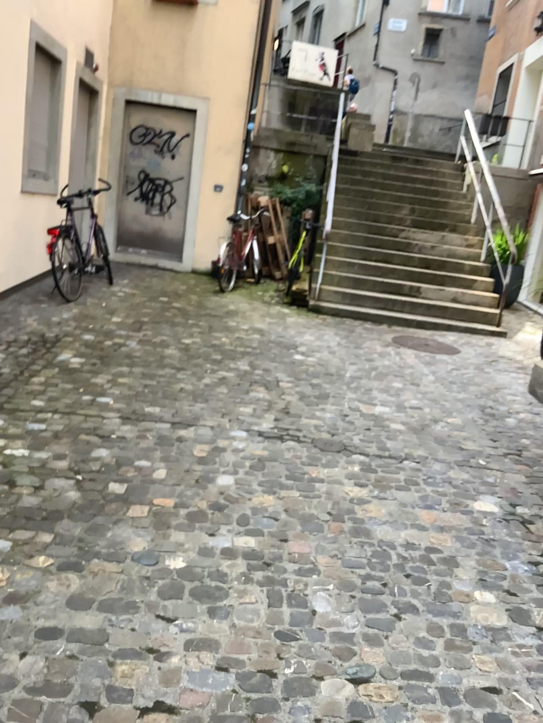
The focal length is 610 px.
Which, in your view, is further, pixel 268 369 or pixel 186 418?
pixel 268 369

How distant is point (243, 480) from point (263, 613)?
0.93 metres

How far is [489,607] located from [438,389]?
2.56 metres

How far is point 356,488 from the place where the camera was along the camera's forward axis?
10.1 feet

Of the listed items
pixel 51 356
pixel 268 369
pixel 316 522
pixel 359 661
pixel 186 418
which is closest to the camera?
pixel 359 661

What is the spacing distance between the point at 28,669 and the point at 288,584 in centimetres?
94

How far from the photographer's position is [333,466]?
3291mm

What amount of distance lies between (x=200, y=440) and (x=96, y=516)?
35.4 inches

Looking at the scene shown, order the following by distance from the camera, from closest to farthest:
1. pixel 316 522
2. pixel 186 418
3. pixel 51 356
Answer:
pixel 316 522
pixel 186 418
pixel 51 356

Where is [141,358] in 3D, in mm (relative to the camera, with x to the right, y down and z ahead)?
(-961, 38, 4523)

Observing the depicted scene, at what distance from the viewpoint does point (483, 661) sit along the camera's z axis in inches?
81.4

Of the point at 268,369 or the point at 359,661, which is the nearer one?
the point at 359,661

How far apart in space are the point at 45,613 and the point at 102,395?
188 cm

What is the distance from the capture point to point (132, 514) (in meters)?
2.64

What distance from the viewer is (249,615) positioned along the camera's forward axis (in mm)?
2139

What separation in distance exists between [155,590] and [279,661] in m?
0.53

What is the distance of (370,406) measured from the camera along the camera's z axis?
165 inches

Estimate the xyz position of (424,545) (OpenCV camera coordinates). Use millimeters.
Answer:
(673, 840, 2662)

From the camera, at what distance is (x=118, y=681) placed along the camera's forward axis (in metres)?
1.82

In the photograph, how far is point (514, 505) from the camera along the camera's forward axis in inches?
121

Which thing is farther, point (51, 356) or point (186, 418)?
point (51, 356)

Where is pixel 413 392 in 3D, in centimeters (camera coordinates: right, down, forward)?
(108, 30, 460)

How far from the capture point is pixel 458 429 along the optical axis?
400 cm
